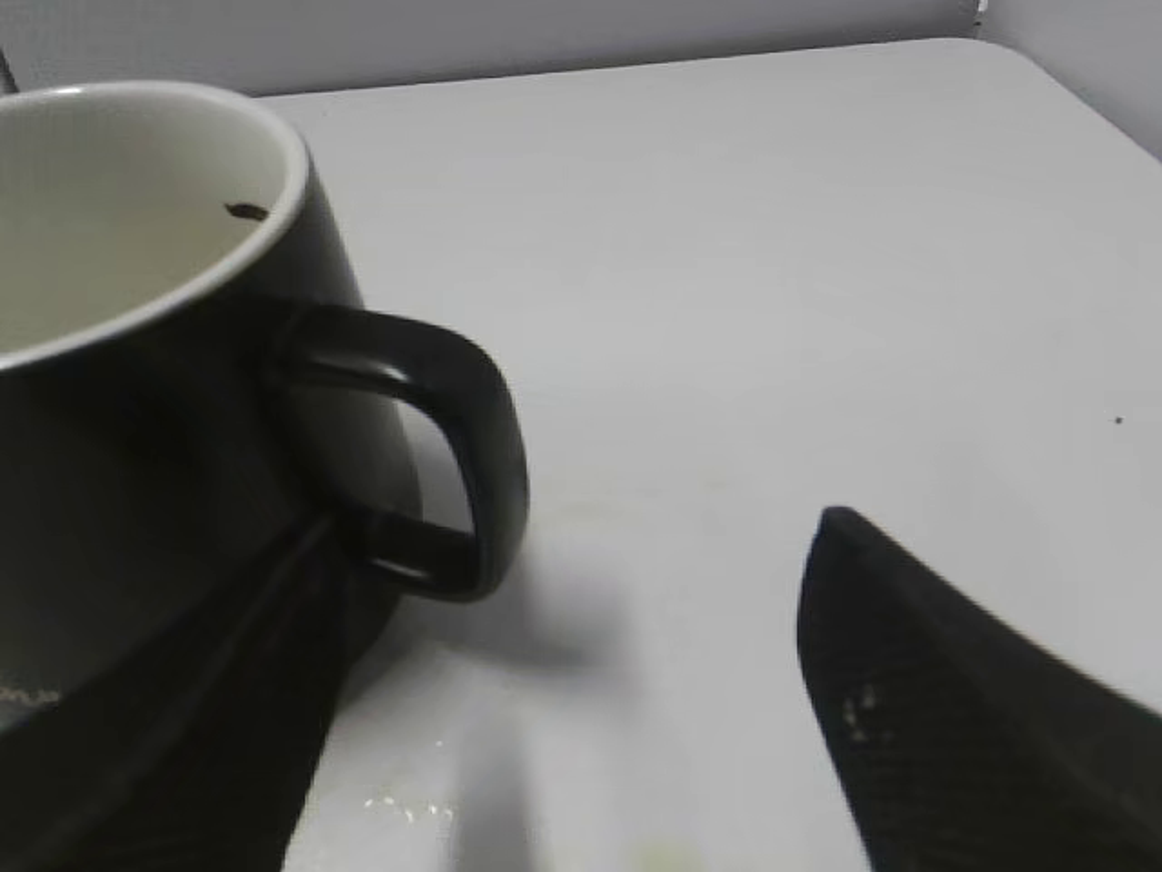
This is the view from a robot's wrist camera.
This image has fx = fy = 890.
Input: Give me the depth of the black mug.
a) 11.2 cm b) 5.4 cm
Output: a)
